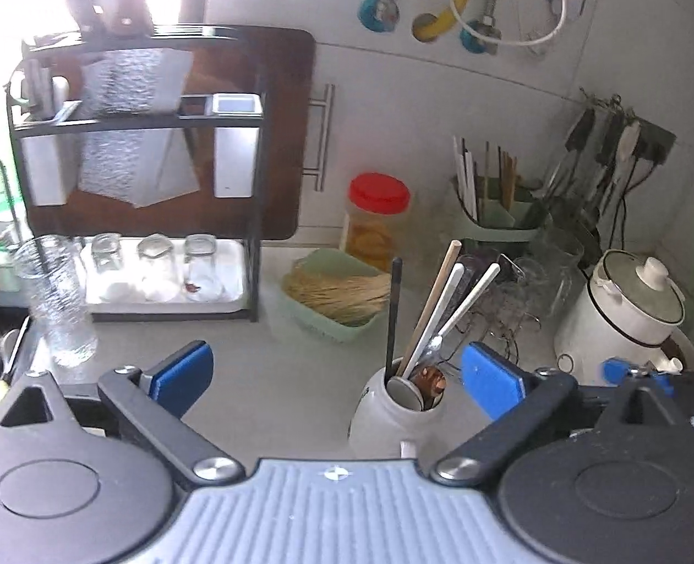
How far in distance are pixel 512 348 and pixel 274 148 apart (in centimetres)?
47.5

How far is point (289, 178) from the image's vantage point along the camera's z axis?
559 millimetres

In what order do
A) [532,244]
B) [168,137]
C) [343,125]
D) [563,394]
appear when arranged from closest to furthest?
[563,394], [168,137], [343,125], [532,244]

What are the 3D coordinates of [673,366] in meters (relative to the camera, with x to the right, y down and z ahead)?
(0.491, 0.137, 0.468)

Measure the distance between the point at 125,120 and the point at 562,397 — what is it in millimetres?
421

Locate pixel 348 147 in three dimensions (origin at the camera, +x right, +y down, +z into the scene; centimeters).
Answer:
(0.3, -20.5, 61.1)

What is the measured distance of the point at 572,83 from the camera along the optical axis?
0.60 meters

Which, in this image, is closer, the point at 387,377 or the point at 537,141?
the point at 387,377

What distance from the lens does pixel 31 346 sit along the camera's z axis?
449 mm

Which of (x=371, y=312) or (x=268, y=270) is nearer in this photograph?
(x=371, y=312)

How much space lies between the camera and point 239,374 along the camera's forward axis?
1.668 ft

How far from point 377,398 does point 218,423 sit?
0.20 metres

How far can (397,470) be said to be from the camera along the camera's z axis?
0.200 ft

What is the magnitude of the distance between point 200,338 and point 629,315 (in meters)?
0.60

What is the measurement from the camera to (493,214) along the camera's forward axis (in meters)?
0.66

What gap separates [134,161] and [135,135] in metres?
0.03

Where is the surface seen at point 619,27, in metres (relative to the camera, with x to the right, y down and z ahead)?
(0.517, -0.462, 0.535)

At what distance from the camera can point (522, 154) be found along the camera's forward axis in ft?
2.26

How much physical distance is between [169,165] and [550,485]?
465 millimetres

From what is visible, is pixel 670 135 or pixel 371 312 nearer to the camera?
pixel 371 312

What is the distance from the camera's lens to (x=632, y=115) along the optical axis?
57.9cm

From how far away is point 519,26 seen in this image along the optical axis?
1.692ft

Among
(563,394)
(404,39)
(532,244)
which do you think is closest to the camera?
(563,394)
